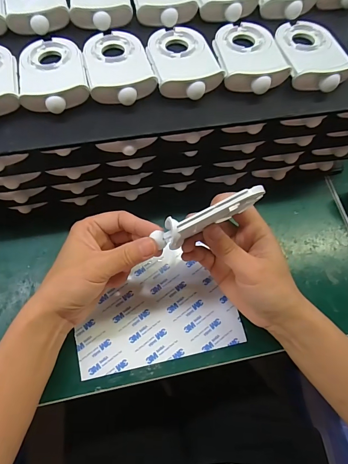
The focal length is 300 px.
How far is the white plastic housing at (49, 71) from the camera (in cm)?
26.6
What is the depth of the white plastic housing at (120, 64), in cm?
26.9
